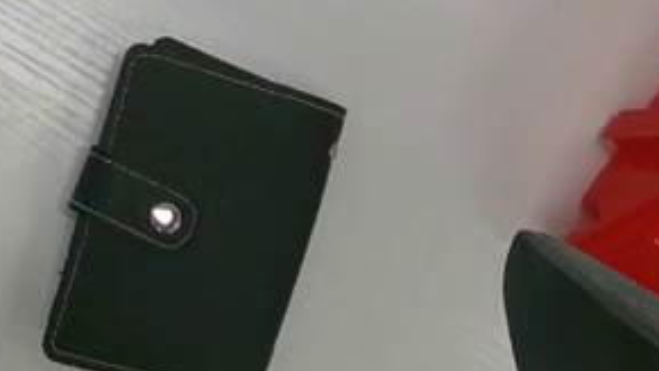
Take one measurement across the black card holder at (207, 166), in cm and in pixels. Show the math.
Real size: about 7.9 cm
Edges: (75, 188), (299, 259)
Apparent size = sqrt((299 - 75)^2 + (259 - 188)^2) = 235 px
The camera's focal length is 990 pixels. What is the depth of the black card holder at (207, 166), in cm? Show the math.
Depth = focal length * real size / apparent size = 990 * 7.9 / 235 = 33.3 cm
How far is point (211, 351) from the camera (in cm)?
32.2
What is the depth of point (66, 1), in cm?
32.7
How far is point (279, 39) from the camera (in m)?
0.348
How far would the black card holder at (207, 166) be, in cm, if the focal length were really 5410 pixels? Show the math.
Depth = focal length * real size / apparent size = 5410 * 7.9 / 235 = 181.9 cm
